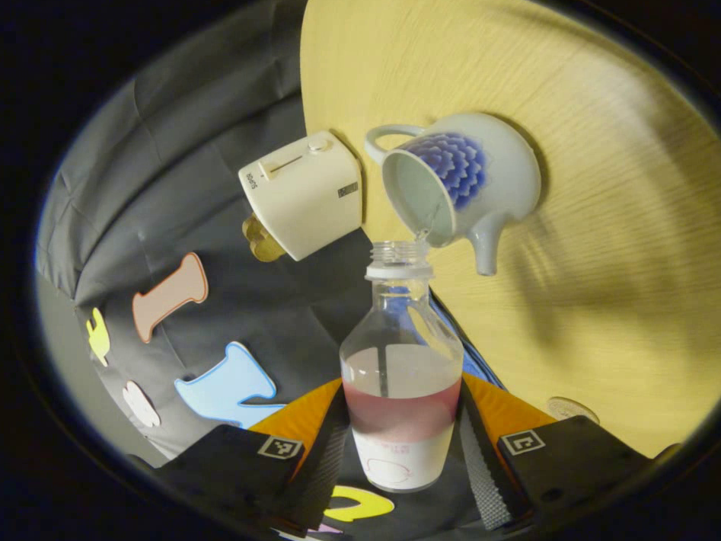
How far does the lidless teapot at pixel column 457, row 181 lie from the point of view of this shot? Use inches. 3.7 inches
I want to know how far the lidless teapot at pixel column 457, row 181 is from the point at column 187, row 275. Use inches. 24.4 inches
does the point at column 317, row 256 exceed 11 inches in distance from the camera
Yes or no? yes
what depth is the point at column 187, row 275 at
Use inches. 19.3 inches
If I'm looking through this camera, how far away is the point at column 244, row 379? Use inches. 17.8 inches
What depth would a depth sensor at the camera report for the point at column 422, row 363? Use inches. 3.7 inches
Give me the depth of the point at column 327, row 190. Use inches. 12.1 inches
